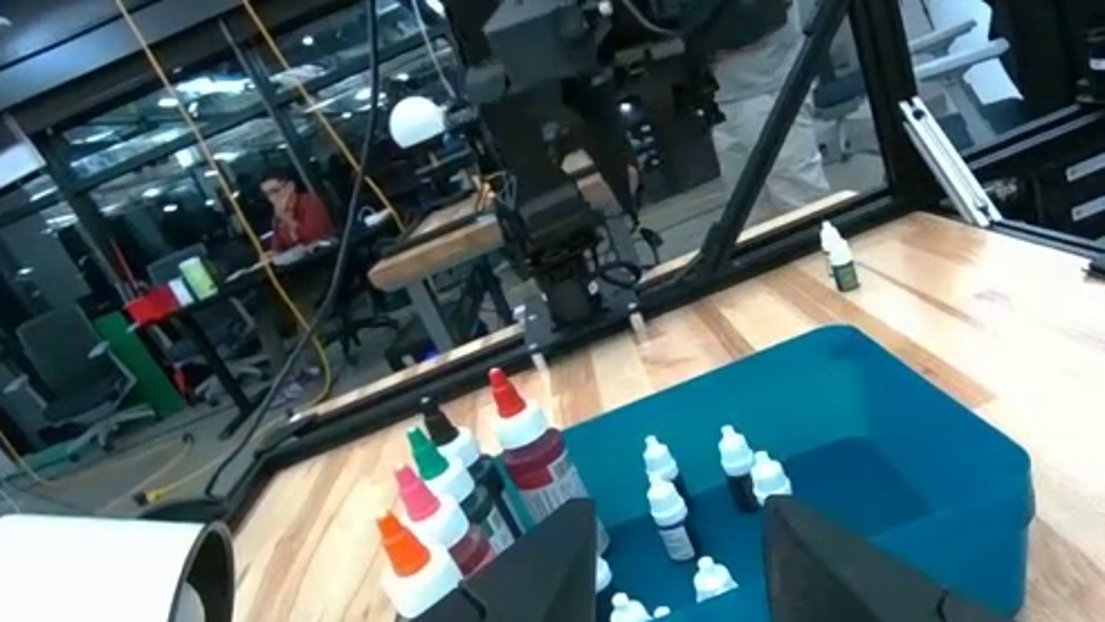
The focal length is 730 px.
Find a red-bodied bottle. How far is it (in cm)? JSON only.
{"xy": [540, 468], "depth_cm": 38.5}
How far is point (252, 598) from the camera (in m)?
0.527
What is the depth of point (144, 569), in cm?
31.9
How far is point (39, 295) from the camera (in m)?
3.387
